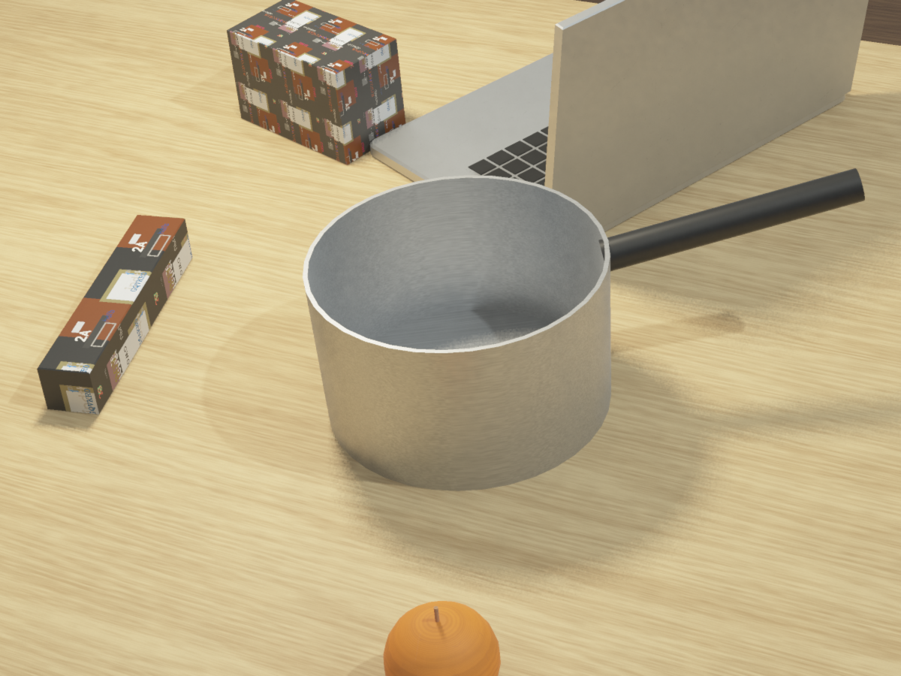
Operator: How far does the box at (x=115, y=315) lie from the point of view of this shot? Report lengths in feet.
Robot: 4.6
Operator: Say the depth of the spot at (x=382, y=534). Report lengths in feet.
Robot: 4.1
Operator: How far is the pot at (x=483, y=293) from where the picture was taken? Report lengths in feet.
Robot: 4.6
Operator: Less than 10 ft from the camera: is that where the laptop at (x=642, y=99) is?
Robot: Yes
